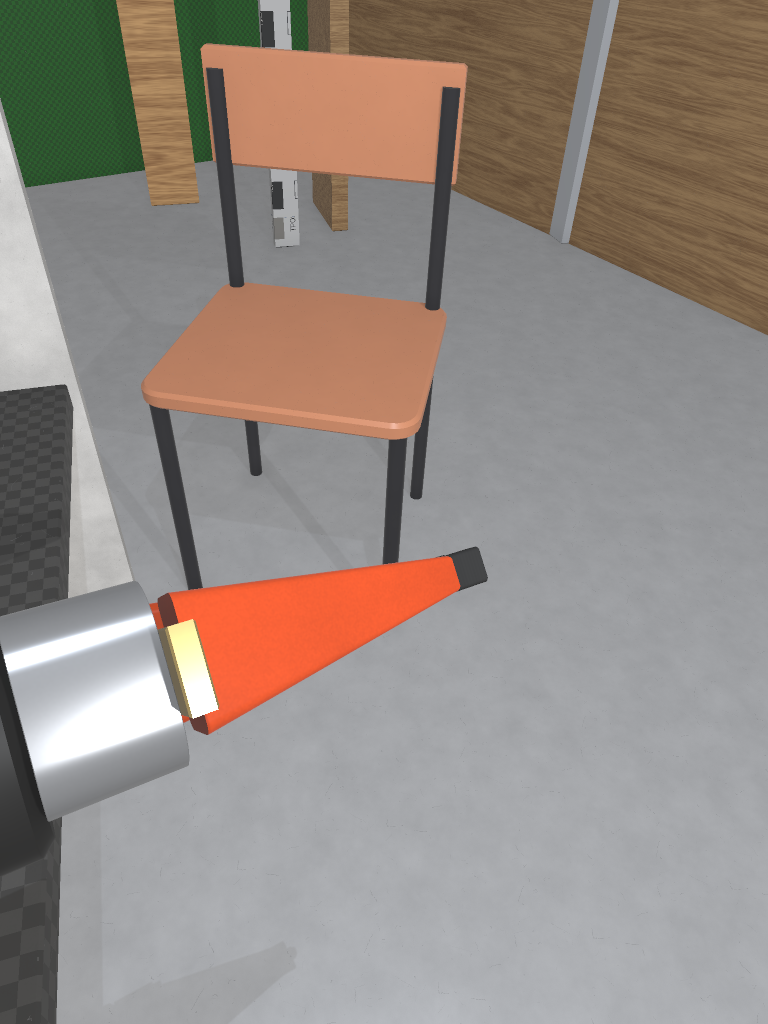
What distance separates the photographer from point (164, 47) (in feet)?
8.70

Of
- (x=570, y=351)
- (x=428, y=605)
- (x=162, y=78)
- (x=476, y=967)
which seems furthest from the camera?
(x=162, y=78)

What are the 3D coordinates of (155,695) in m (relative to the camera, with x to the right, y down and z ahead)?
(-0.045, 0.036, 0.142)

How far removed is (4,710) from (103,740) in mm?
19

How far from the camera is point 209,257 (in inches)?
102.84

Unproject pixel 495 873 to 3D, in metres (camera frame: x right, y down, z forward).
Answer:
(0.159, 0.515, 1.019)

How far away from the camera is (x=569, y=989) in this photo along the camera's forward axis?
3.002 ft

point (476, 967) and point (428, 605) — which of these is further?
point (476, 967)

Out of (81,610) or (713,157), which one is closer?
(81,610)

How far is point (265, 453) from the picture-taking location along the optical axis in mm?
1739

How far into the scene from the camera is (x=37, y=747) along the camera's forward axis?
131mm

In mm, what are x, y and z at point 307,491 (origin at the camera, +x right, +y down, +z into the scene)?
(-175, -47, 1637)

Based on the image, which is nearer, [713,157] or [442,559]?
[442,559]

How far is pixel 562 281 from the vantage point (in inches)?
101.13

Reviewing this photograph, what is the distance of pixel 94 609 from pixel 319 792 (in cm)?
104.2

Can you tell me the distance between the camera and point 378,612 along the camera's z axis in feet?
0.61

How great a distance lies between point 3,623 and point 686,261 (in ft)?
8.91

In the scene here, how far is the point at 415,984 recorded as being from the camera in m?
0.91

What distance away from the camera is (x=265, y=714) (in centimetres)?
119.8

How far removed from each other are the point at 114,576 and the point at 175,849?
423 mm

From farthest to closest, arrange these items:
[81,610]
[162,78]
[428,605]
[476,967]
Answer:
[162,78] → [476,967] → [428,605] → [81,610]

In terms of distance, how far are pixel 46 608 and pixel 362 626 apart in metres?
0.07

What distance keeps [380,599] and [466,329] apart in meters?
2.18
